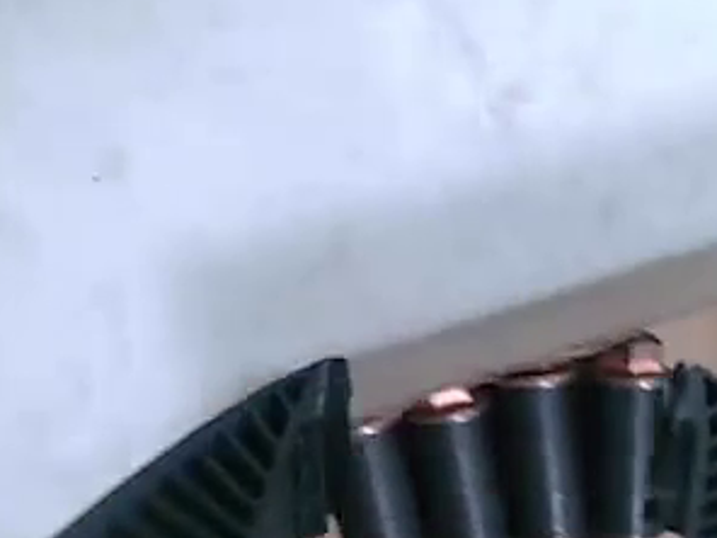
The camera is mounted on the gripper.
Prompt: Work out how much farther pixel x=112, y=473 lies from the camera than pixel x=391, y=439 does. [mm]
Response: 34 mm

Prompt: Depth of pixel x=342, y=27 from the viewer? [mm]
Response: 234 mm

Prompt: Pixel x=359, y=122 — depth? [mm]
Response: 236 mm

Prompt: Depth estimate for pixel x=267, y=136, please. [mm]
Response: 233 mm

Prompt: What depth would a depth sensor at the camera report for pixel x=359, y=190? [mm]
Response: 238 mm

Prompt: Distance, pixel x=369, y=355 to pixel x=112, y=473? [mm]
Response: 59 mm

